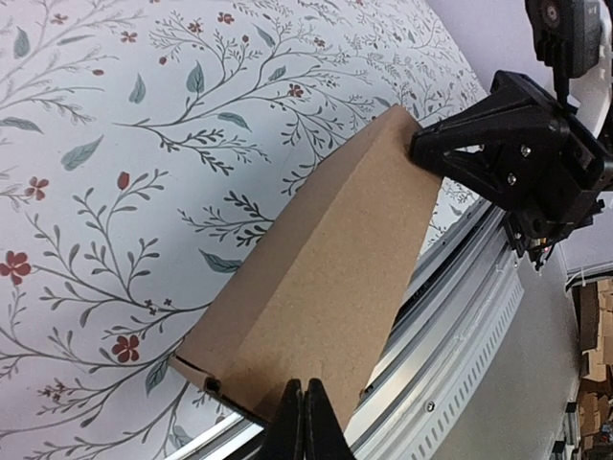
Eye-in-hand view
how far away is pixel x=536, y=234 from the camera in this shot
~15.9 centimeters

Say whether pixel x=355, y=384 sits closer to the lens than pixel x=54, y=81 does. Reply YES or NO.
YES

At what distance from the camera does pixel x=408, y=43 appear?
~42.5 centimeters

Check which of pixel x=413, y=366 and pixel x=283, y=209 is farther from the camera.
Pixel x=413, y=366

